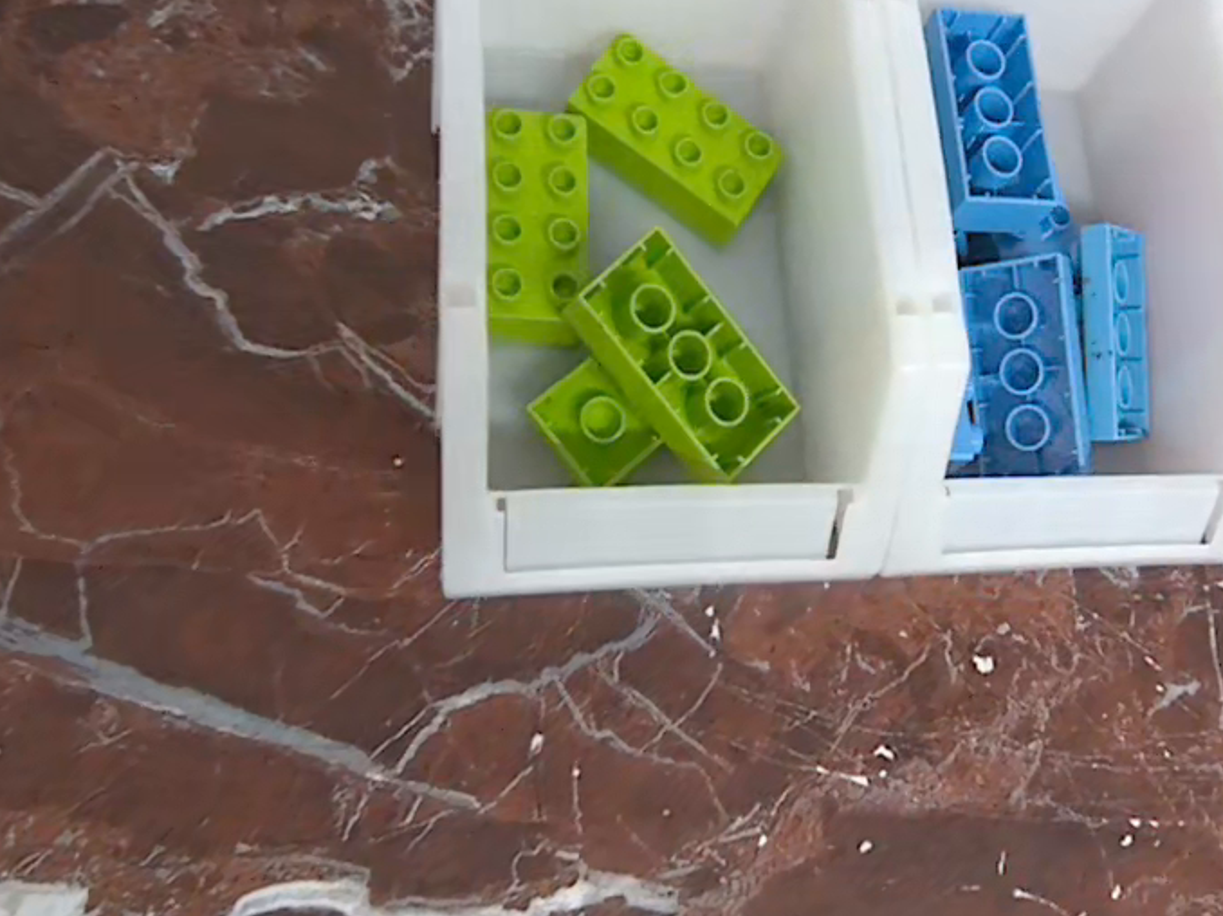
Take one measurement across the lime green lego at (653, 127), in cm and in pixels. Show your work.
Physical size ≈ 6.4 cm
Edges: (584, 76), (755, 203)
Size in pixels = √((755 - 584)² + (203 - 76)²) = 213 px
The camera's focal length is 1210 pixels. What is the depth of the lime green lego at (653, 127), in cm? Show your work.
Depth = focal length × physical size / size in pixels = 1210 × 6.4 / 213 = 36.4 cm
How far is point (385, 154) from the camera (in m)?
0.373
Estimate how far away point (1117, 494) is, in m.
0.352
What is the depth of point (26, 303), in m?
0.332
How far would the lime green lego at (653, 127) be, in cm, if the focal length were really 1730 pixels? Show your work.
Depth = focal length × physical size / size in pixels = 1730 × 6.4 / 213 = 52.0 cm
